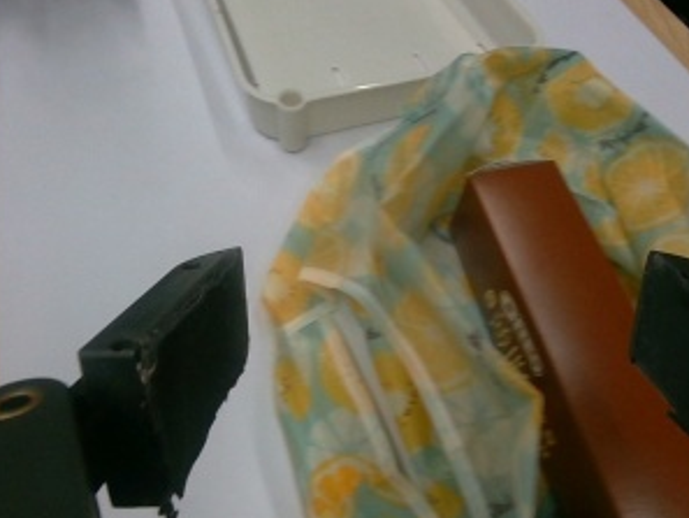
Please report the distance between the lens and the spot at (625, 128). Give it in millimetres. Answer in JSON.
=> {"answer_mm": 260}
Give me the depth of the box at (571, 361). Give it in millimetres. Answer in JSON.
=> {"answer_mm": 197}
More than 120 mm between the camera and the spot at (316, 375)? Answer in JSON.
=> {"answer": true}
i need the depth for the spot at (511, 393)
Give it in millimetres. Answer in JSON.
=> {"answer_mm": 175}
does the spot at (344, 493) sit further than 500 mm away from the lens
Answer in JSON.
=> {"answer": false}
